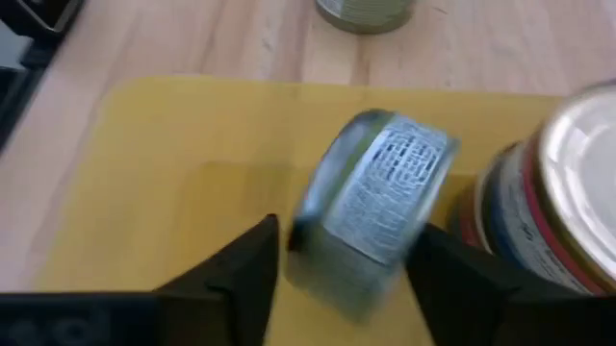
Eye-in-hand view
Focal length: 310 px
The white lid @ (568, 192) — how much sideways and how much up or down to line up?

Shift 0.069 m right and 0.017 m up.

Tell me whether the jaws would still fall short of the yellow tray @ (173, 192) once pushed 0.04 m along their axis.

yep

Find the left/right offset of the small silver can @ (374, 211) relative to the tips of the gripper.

Best guess: 0.009 m right.

